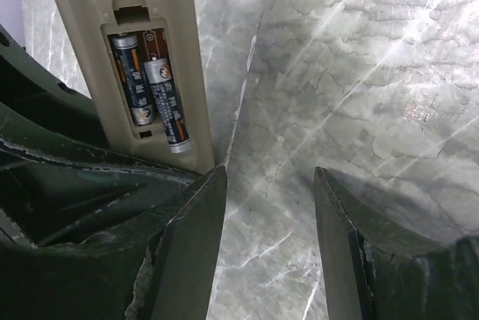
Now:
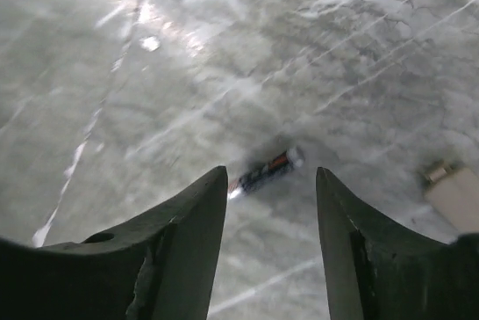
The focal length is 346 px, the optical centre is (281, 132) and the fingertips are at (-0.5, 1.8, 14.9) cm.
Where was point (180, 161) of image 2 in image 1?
[323, 79]
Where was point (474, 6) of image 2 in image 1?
out of view
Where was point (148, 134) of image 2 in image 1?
[294, 51]
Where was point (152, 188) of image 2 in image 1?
[298, 123]
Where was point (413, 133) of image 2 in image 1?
out of view
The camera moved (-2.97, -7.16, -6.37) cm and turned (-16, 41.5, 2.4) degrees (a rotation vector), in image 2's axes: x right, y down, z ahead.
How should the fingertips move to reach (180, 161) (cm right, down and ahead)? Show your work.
In image 1: (323, 79)
Lens distortion: small
With the camera's turn undone = (323, 79) rotated by (16, -41.5, -2.4) degrees = (24, -53)
Shift in y = -53 - 161 = -214 px
Pixels from centre = -53 - 132 = -185 px
Depth = (focal length × move down - pixels from centre × move ahead) / shift = (346 × (-7.16) - (-185) × (-6.37)) / (-214) = (-2477.36 - 1178.45) / (-214) = -3655.81 / (-214) = 17.1 cm
Right of the camera = (x - centre x) × depth / focal length = (180 - 281) × 17.1 / 346 = -5.0 cm
Down from the camera = (y - centre y) × depth / focal length = (161 - 132) × 17.1 / 346 = 1.4 cm
From the fingertips = (right, down, depth) - fingertips = (-5.0, 1.4, 17.1) - (-0.5, 1.8, 14.9) = (-4.5, -0.4, 2.2) cm
Is that point where the fingertips would close? no
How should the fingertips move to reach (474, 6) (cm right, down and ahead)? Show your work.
In image 1: out of view, so can't triangulate
Estimated depth ≈ 13.3 cm
Right of the camera = (x - centre x) × depth / focal length = (474 - 281) × 13.3 / 346 = 7.4 cm
Down from the camera = (y - centre y) × depth / focal length = (6 - 132) × 13.3 / 346 = -4.8 cm
From the fingertips = (right, down, depth) - fingertips = (7.4, -4.8, 13.3) - (-0.5, 1.8, 14.9) = (7.9, -6.6, -1.6) cm
Is that point where the fingertips would close? no
